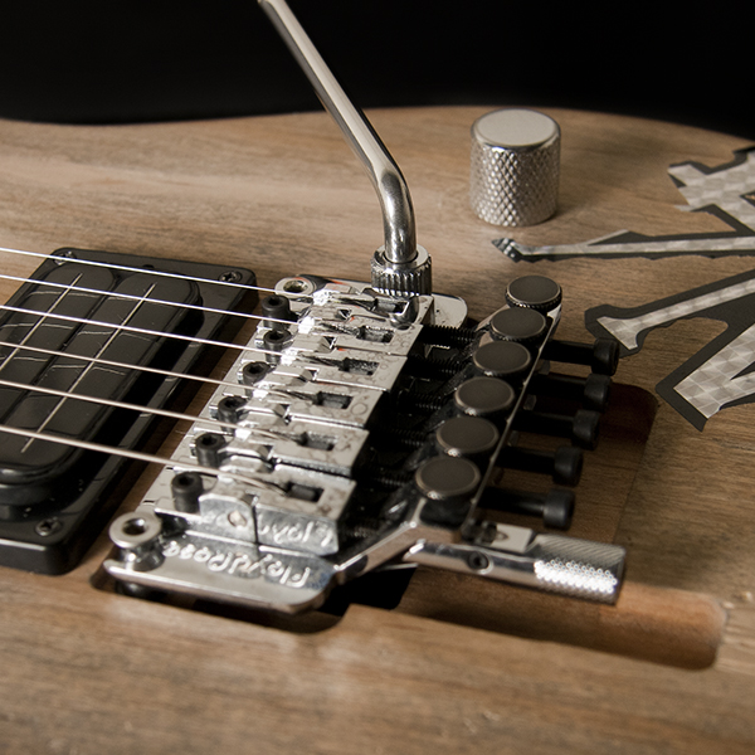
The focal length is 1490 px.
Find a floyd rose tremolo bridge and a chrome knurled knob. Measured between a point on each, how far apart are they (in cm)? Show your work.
Floyd rose tremolo bridge: at (370, 453), depth ≈ 24.3 cm
Chrome knurled knob: at (515, 166), depth ≈ 30.6 cm
Difference across the image ≈ 6.3 cm
Depth difference = 30.6 - 24.3 = 6.3 cm
Total distance = √(difference across the image² + depth difference²) = √(6.3² + 6.3²) = 8.9 cm
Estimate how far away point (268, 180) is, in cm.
34.0
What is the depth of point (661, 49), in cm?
37.9
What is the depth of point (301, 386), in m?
0.25
